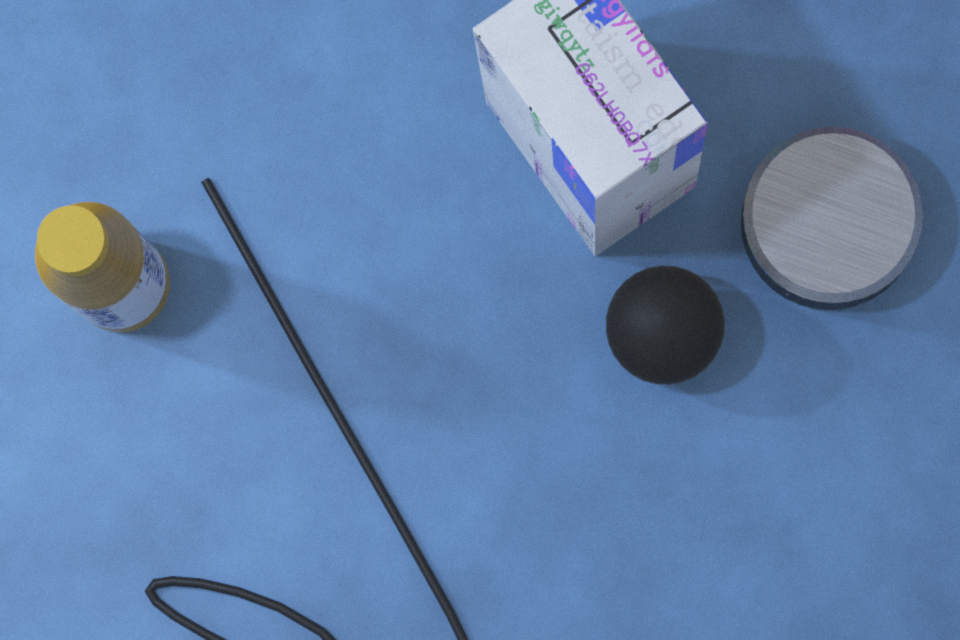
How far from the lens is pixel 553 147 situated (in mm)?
1306

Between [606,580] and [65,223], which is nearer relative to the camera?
[65,223]

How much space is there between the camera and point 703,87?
1458 millimetres

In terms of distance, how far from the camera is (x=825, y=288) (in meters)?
1.41

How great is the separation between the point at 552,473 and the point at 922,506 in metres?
0.18

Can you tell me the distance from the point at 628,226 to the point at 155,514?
268mm

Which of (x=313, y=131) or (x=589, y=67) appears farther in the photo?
(x=313, y=131)

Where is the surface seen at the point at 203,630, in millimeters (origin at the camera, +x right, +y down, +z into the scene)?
(-133, 149, 1429)

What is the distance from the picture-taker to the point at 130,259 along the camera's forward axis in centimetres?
135.2

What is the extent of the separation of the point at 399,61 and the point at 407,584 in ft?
0.84

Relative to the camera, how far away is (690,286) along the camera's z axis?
54.97 inches

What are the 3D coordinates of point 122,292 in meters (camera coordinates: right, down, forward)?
(-0.163, -0.013, 1.359)

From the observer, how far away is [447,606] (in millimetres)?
1426

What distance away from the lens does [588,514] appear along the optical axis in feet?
4.70

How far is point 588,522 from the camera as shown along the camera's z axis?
1.43 meters

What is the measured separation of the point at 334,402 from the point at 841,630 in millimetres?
267

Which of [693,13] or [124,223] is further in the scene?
[693,13]
